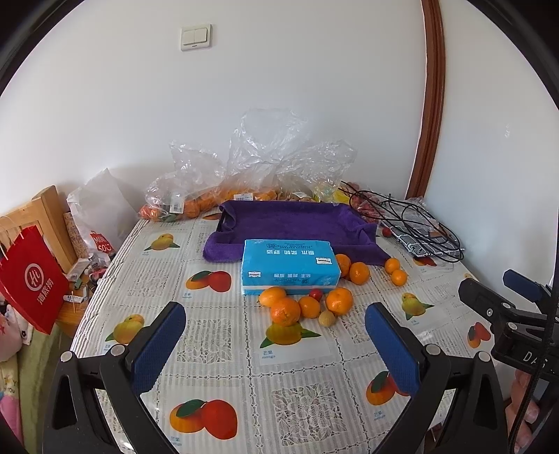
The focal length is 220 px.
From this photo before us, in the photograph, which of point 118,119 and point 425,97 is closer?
point 118,119

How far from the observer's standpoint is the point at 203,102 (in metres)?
0.495

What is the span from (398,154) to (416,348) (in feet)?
2.632

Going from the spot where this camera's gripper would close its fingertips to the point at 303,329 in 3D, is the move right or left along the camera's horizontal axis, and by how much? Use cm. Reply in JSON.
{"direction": "right", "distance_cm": 4.2}

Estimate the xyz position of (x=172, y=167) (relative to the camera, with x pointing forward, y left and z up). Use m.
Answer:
(0.593, 0.326, 0.237)

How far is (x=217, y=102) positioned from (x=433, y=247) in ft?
2.368

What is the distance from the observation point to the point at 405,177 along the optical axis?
711 millimetres

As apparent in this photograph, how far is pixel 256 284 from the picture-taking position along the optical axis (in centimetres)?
33.3

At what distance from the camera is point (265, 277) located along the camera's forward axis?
32.6cm

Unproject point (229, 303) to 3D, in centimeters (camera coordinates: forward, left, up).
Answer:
(33.2, 7.5, -9.8)

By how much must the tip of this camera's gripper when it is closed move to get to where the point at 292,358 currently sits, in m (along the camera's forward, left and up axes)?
(0.122, -0.023, -0.118)

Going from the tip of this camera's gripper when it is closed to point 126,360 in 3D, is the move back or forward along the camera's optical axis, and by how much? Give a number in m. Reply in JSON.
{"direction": "back", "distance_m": 0.074}

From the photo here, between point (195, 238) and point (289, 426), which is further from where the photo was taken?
point (195, 238)

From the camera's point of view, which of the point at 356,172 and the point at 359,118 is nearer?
the point at 359,118

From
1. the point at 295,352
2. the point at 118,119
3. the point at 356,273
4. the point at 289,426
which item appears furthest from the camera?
the point at 118,119

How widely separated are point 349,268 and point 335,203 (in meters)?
0.254

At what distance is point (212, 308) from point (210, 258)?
117 millimetres

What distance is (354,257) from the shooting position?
41.9 centimetres

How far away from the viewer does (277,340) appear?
277mm

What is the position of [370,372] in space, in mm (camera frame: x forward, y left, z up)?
(233, -130, -177)

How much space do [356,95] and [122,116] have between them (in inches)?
29.06

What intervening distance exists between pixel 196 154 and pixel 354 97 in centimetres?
50.6

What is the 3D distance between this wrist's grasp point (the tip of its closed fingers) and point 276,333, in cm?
18.5

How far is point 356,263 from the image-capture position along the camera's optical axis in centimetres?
37.8

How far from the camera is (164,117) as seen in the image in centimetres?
49.7

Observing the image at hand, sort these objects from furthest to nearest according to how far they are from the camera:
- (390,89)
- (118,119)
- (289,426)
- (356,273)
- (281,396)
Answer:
(390,89), (118,119), (356,273), (281,396), (289,426)

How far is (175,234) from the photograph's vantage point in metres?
0.480
